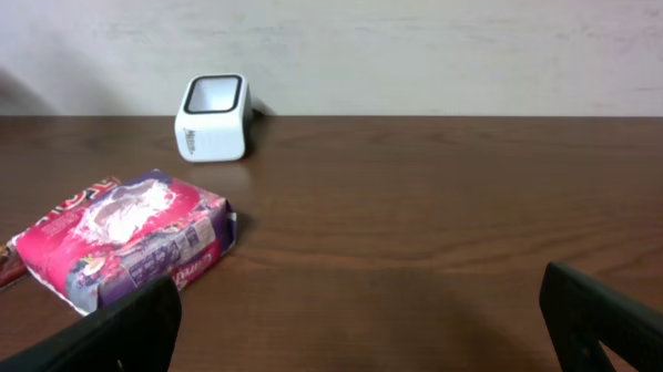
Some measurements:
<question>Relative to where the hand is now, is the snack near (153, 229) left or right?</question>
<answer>Going by the photo, left.</answer>
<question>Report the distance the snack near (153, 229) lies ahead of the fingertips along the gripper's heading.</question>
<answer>Looks like 16.5 cm.</answer>
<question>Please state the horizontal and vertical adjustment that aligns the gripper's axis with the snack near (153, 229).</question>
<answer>Shift 15.8 cm to the left and 8.9 cm down.</answer>
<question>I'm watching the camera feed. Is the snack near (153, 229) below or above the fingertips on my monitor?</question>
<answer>The snack near (153, 229) appears above the fingertips in the 2D image.</answer>
